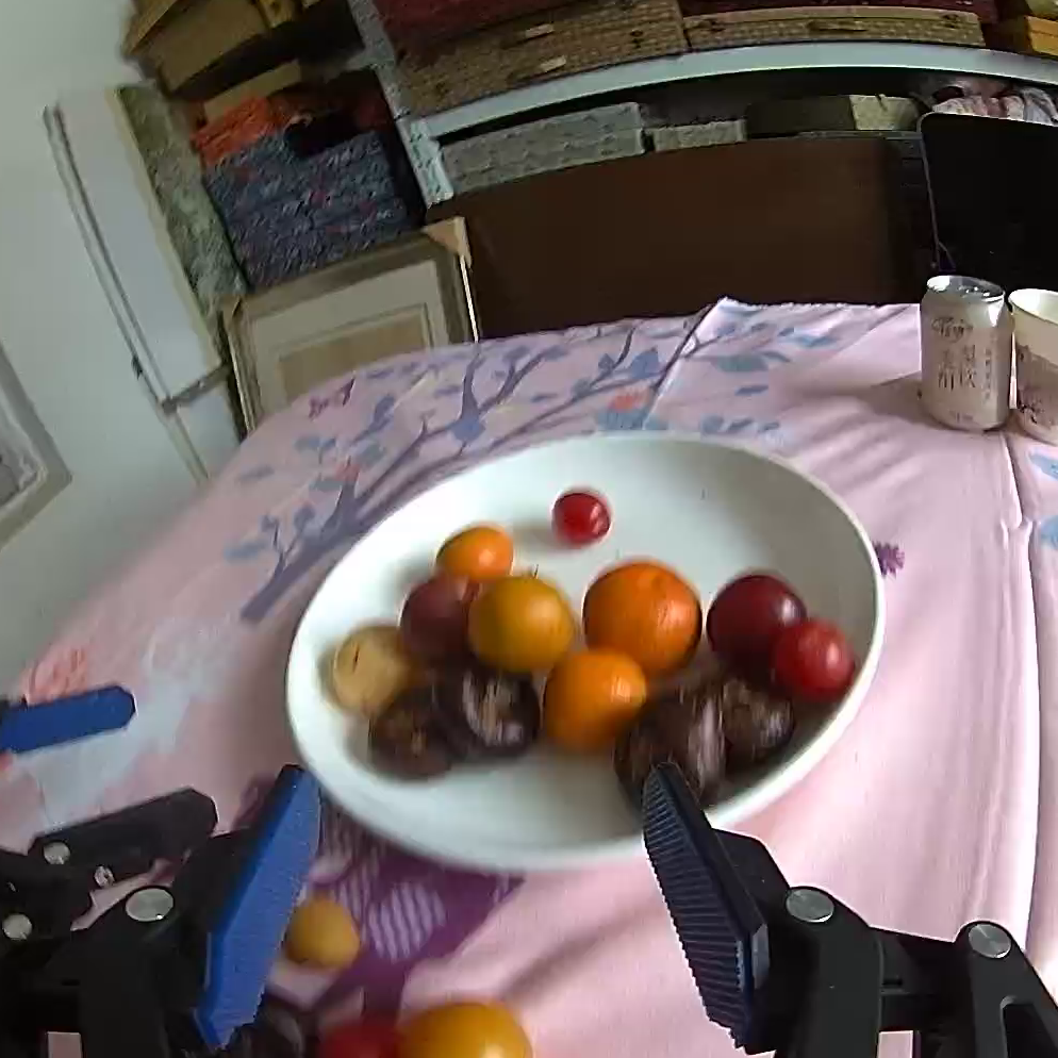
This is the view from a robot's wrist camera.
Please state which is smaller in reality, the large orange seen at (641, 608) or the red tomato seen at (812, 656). red tomato
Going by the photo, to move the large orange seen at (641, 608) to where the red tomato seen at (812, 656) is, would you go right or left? right
